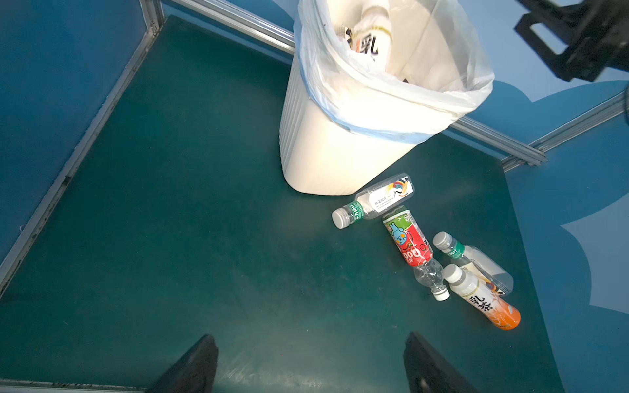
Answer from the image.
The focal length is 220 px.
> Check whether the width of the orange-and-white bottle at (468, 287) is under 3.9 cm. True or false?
false
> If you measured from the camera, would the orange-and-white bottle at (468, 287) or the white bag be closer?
the white bag
